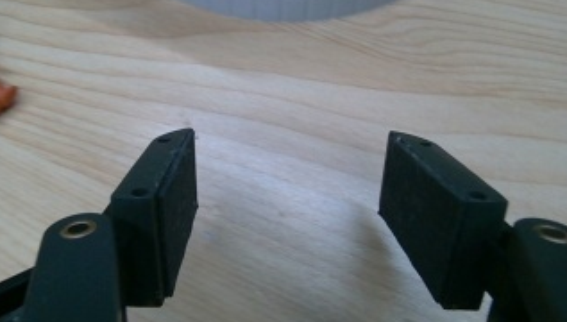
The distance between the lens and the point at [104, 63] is 6 inches.
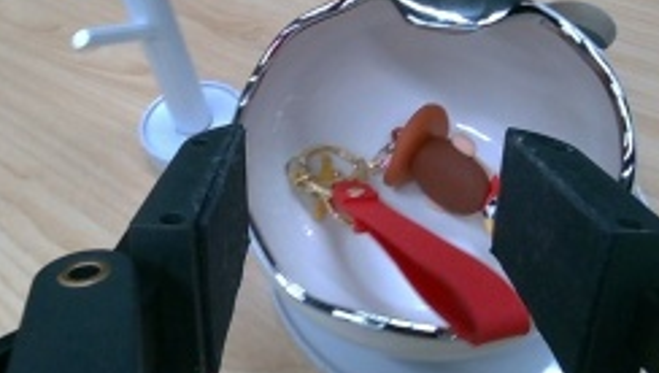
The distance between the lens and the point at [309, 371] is 10 inches.
